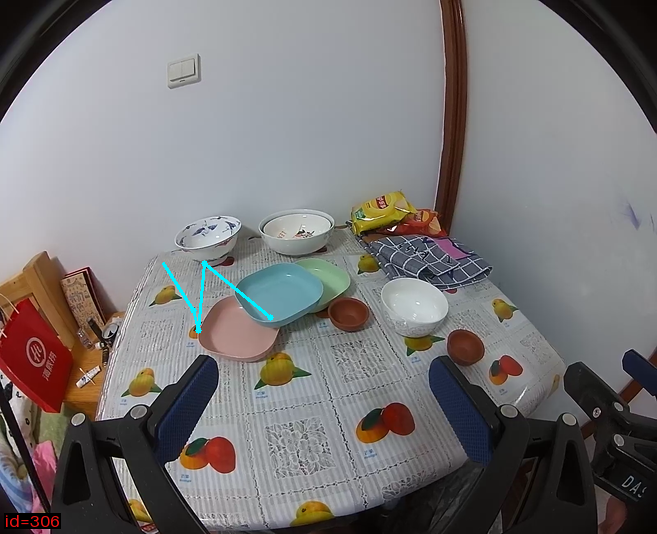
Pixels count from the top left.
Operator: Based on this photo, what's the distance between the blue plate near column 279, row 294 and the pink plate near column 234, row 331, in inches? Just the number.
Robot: 4.2
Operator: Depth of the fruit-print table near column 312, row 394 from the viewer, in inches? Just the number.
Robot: 13.3
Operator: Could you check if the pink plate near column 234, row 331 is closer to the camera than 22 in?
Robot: Yes.
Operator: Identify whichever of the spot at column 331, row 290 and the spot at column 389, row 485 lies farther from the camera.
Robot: spot at column 331, row 290
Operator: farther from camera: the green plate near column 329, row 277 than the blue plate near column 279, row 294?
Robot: Yes.
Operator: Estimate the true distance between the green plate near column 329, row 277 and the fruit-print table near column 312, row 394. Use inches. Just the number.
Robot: 11.0
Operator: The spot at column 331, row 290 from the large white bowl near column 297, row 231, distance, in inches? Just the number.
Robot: 10.4
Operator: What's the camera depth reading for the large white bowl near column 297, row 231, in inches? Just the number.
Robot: 27.9
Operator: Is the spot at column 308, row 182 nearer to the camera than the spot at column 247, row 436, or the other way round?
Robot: spot at column 247, row 436
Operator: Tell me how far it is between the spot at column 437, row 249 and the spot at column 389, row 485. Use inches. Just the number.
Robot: 21.1
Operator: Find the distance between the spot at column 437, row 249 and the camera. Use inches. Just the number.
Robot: 23.4
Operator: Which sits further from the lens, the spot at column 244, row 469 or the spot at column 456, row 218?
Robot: spot at column 456, row 218
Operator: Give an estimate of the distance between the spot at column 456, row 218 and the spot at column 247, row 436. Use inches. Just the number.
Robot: 35.0
